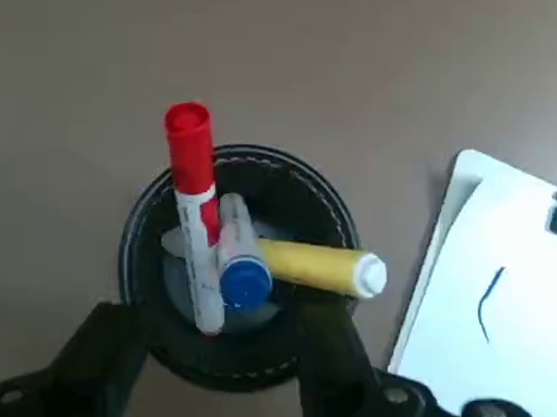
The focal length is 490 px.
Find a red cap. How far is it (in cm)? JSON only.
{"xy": [187, 121], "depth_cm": 15.4}
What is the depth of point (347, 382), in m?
0.10
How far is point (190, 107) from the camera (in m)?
0.16
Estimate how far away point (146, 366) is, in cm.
25.8
